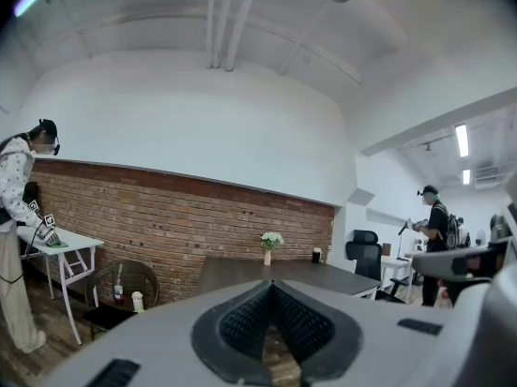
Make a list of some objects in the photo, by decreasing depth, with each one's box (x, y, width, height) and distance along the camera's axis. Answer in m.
1. white folding table: [381, 256, 32, 46], 1.654 m
2. black office chair: [346, 242, 36, 39], 1.418 m

